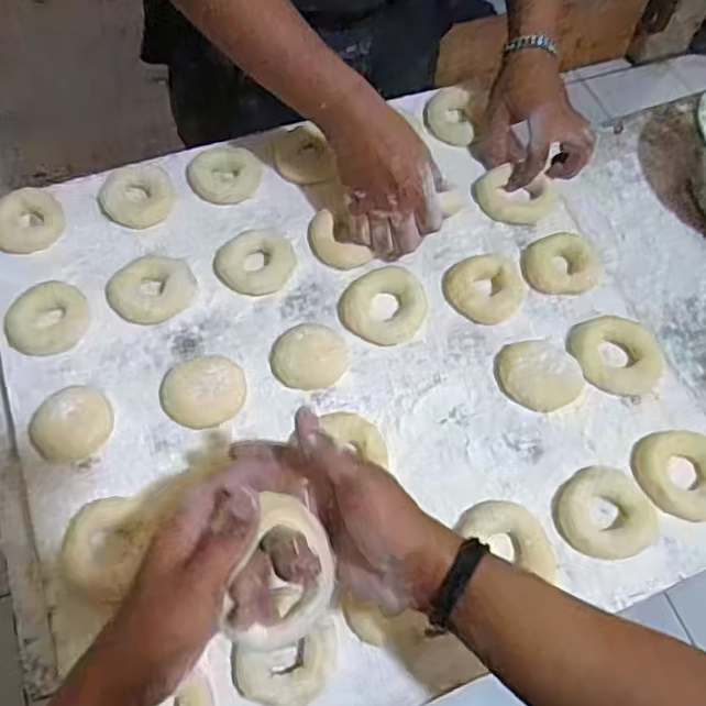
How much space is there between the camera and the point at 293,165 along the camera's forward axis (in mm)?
713

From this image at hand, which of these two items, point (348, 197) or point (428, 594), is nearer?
point (428, 594)

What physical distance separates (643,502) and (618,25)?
1785 mm

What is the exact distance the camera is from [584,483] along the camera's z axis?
0.566 metres

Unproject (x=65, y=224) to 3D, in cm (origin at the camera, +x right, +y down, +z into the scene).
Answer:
(-28.4, -12.6, 66.1)

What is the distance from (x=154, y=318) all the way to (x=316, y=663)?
0.329 metres

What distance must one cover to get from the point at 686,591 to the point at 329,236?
1.104m

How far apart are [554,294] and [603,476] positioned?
0.187 m

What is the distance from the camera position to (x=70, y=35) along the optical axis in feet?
4.291

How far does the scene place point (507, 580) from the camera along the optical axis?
37.1cm

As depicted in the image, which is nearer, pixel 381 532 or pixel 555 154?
pixel 381 532

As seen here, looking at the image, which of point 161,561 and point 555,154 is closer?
point 161,561

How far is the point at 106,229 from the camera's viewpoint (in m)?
0.659

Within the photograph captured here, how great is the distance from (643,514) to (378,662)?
24.8 centimetres

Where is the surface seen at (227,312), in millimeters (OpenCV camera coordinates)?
(-118, -38, 626)

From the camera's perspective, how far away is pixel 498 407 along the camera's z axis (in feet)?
1.953

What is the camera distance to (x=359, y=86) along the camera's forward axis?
57.5cm

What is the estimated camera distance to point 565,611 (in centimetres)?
35.6

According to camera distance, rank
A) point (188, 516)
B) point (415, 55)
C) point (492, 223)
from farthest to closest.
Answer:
point (415, 55), point (492, 223), point (188, 516)

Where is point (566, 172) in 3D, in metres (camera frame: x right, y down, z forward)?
(0.224, -0.190, 0.702)

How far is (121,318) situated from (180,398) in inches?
4.26

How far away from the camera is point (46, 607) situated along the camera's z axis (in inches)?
20.04

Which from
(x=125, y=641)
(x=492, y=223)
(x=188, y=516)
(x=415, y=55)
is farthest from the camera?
(x=415, y=55)
